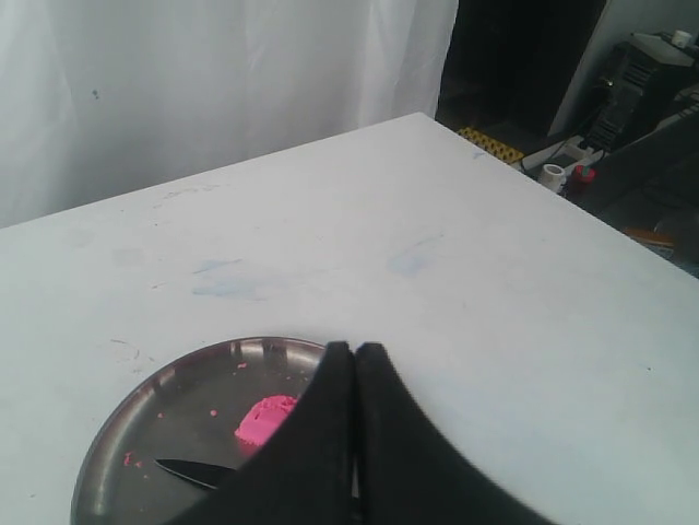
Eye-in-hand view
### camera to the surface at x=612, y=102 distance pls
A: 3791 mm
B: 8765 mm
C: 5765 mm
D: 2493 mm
D

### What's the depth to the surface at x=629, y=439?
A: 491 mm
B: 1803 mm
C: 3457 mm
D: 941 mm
A

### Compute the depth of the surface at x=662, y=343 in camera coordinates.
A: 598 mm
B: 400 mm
A

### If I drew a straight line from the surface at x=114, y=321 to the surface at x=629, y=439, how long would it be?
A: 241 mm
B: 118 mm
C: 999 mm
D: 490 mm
D

